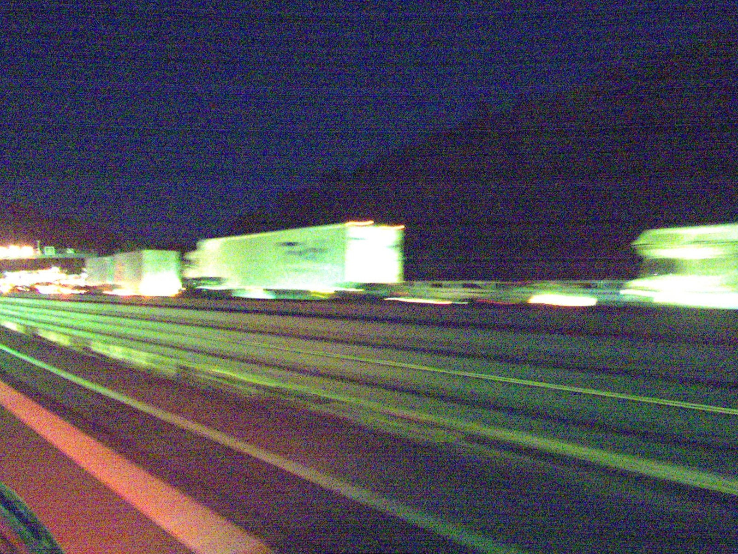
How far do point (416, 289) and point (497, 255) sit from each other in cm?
5203

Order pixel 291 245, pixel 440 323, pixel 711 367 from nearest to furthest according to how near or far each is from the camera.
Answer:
pixel 711 367
pixel 440 323
pixel 291 245

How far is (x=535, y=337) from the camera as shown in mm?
2762

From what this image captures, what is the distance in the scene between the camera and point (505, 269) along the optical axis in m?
62.0

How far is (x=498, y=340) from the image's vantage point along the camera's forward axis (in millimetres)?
2902

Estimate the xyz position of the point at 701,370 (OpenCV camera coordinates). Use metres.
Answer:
(1.63, 0.45, 2.23)

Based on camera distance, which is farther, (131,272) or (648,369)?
(131,272)

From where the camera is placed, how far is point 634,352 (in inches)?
95.2

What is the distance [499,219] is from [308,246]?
55.5 m

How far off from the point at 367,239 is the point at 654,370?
1832 centimetres

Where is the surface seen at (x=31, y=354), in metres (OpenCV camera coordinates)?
(-6.75, 1.51, 9.33)

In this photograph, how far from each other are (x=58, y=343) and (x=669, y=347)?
11.9m

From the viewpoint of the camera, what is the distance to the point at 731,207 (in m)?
49.7

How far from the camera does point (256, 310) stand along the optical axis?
499 cm

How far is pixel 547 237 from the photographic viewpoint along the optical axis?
254 feet

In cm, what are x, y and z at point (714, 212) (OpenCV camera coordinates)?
(3830, -696, 5033)

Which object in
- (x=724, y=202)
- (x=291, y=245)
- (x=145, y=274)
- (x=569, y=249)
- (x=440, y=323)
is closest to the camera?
(x=440, y=323)

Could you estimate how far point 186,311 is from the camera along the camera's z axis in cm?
562

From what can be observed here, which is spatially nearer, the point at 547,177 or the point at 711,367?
the point at 711,367

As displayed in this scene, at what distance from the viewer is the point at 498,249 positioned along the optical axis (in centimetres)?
6884

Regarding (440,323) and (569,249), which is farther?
(569,249)

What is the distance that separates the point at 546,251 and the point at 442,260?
1454 centimetres

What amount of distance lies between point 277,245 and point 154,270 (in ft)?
58.8
